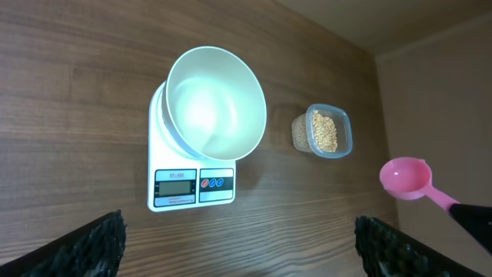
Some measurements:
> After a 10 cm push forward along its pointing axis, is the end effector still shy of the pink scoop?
Yep
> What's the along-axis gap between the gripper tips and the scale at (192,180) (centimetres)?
25.8 cm
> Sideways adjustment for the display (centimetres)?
11.5 cm to the left
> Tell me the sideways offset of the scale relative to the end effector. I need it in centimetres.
8.6 cm to the left
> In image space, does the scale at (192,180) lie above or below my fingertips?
Above
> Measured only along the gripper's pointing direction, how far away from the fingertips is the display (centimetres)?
23.3 cm
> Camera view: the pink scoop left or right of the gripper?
Right
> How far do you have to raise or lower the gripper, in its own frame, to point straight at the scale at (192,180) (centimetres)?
16.2 cm down
